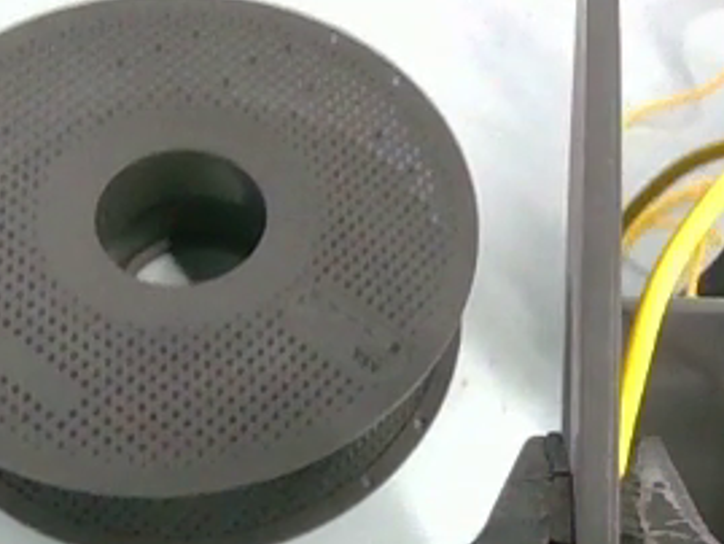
I'd like the distance from the camera to the spot at pixel (143, 510). Answer in centimetres. A rough figure will do. 39 cm
What's the distance to the spot at pixel (122, 472) from the camera position? Answer in centimetres. A rough figure will do. 36 cm
Could you estimate how far the spot at pixel (450, 472) is from the camera? Answer in centimetres. A rough figure will do. 43 cm
Is the spot at pixel (36, 189) at a shallower depth than the spot at pixel (526, 230)? Yes
In the actual world, the spot at pixel (143, 510) is how far from the spot at pixel (122, 472)? Answer in centimetres. A rough figure will do. 4 cm
What's the camera's distance to the spot at pixel (292, 319)? Answer in centimetres. A rough figure will do. 39 cm
